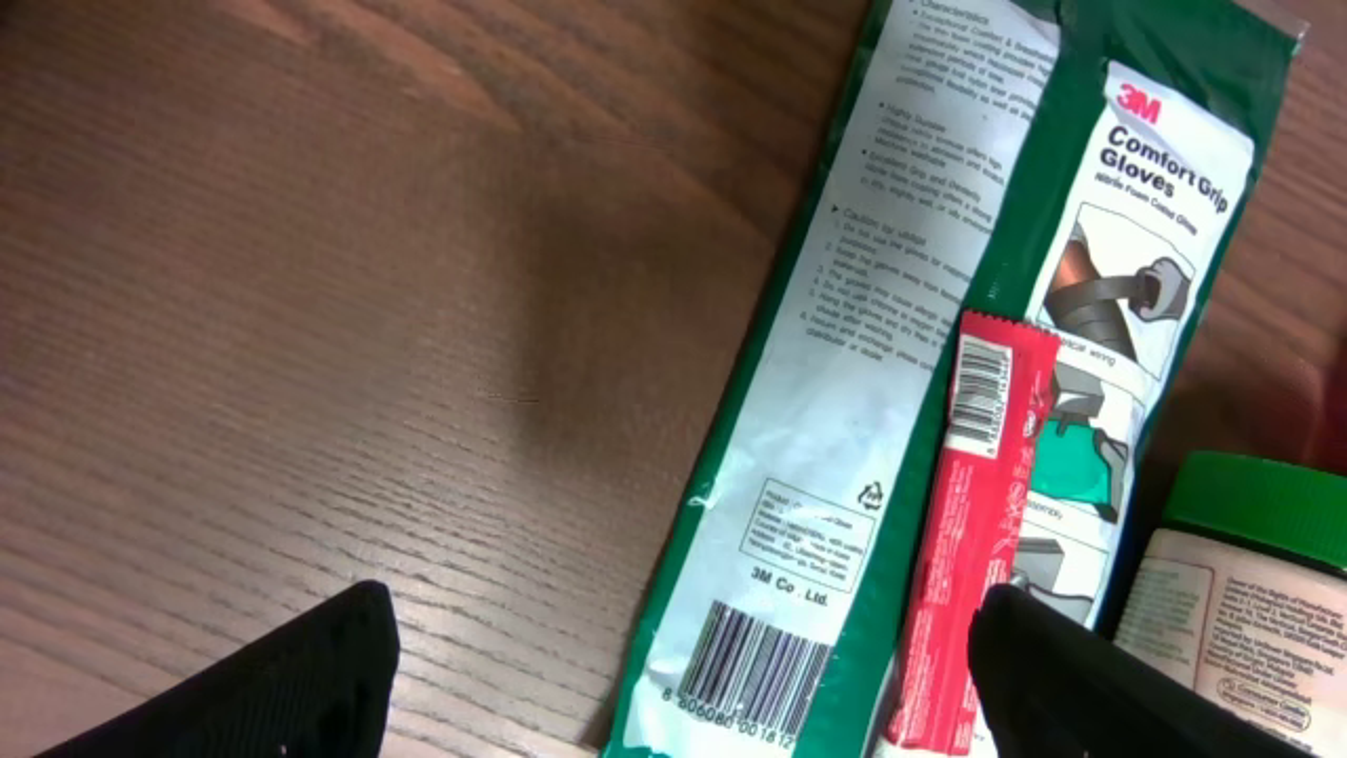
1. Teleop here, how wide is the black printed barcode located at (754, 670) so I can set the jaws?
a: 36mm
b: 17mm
a: 36mm
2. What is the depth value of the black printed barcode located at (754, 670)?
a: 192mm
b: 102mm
a: 192mm
